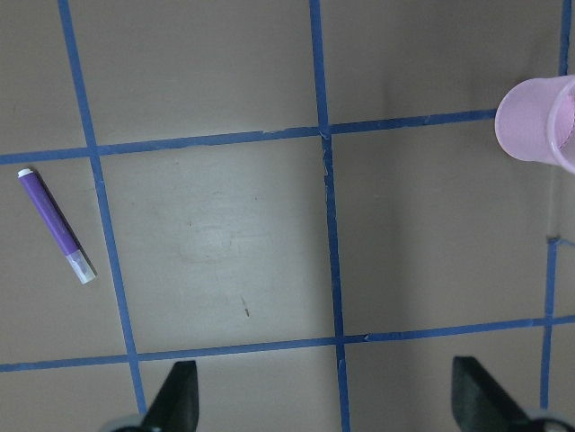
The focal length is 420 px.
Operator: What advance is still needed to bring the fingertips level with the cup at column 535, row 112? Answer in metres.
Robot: 0.210 m.
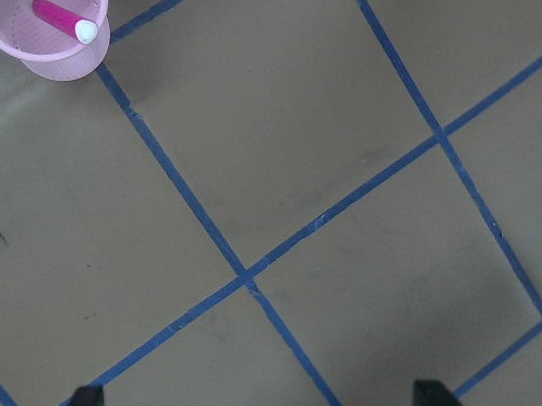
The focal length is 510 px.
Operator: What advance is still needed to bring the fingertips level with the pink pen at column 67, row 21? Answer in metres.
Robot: 0.200 m.
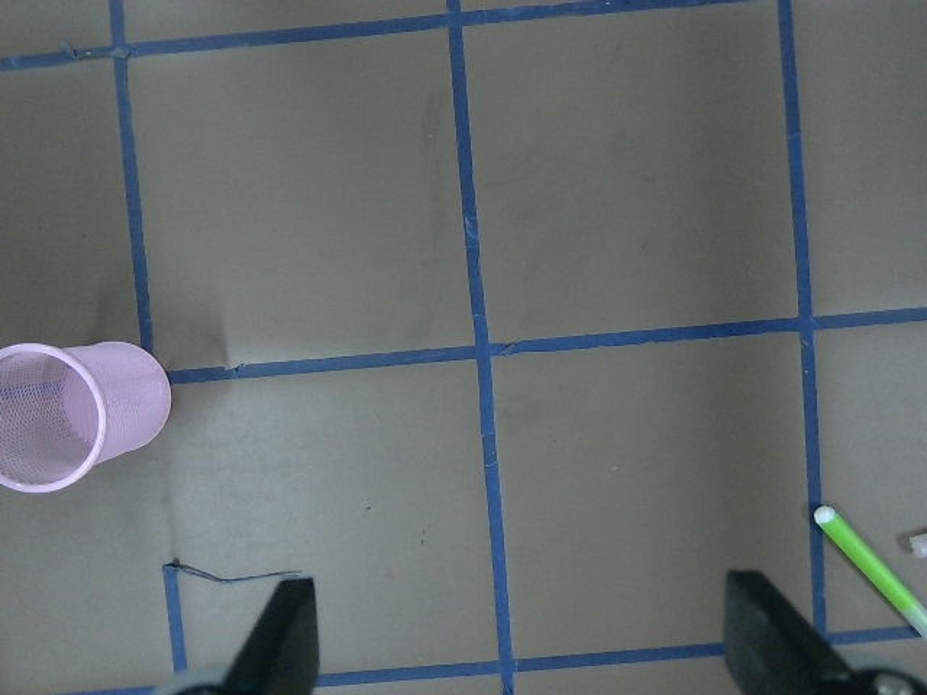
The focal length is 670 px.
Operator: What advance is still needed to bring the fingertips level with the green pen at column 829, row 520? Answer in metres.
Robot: 0.320 m.
